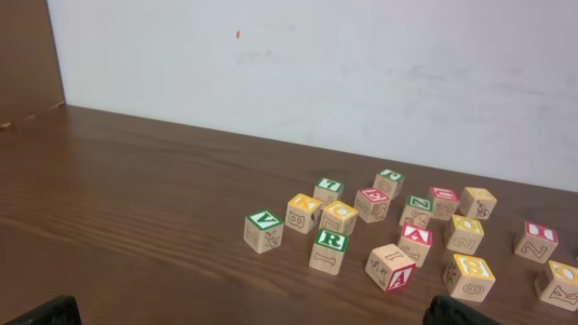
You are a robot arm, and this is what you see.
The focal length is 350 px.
Which direction, as seen by the camera, would carry the cube @ (x=563, y=284) away from the pale block @ (x=263, y=235) rather than toward it: left or right?
Answer:
right
If this photo were rotated 90 degrees clockwise, would the pale block @ (x=263, y=235) be below or above the cube @ (x=563, y=284)?
Answer:
above
